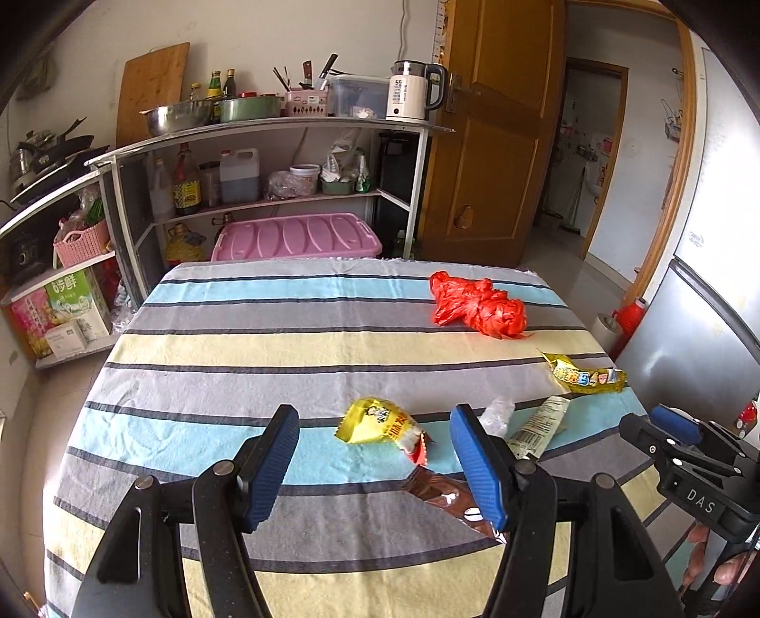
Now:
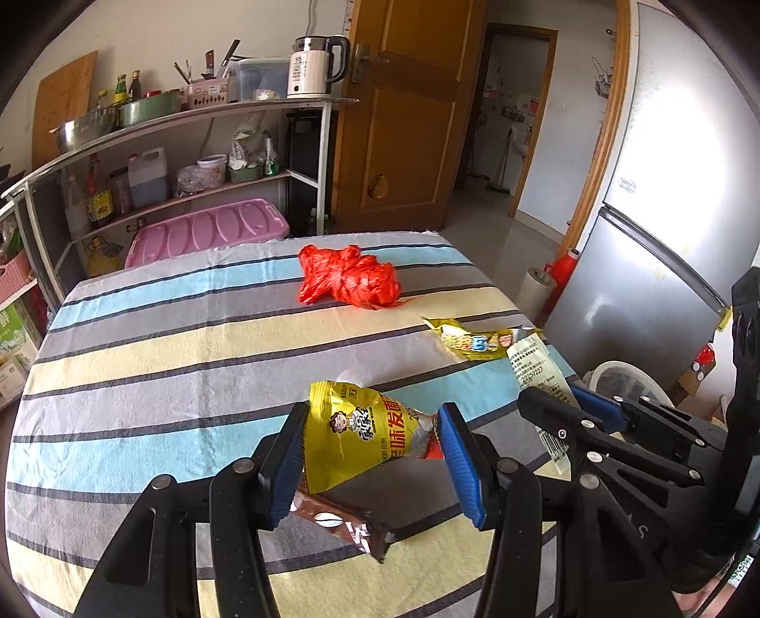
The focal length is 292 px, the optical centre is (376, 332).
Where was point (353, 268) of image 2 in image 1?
[488, 300]
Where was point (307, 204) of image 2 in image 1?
[395, 225]
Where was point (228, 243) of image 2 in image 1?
[322, 252]
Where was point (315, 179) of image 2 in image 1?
[407, 202]
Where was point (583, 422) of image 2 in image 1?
[667, 440]
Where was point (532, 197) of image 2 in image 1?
[602, 240]
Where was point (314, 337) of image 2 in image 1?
[449, 356]
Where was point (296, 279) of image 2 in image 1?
[425, 301]
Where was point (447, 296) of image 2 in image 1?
[552, 334]
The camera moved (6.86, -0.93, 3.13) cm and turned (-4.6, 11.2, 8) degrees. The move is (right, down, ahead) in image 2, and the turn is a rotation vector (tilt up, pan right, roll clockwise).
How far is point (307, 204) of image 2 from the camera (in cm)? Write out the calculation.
Same point in image 1: (395, 225)
Lens distortion: too large to triangulate
Depth by eye ≈ 113.4 cm
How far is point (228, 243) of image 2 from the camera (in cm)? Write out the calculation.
Same point in image 1: (322, 252)
Lens distortion: too large to triangulate
Depth by eye ≈ 71.3 cm
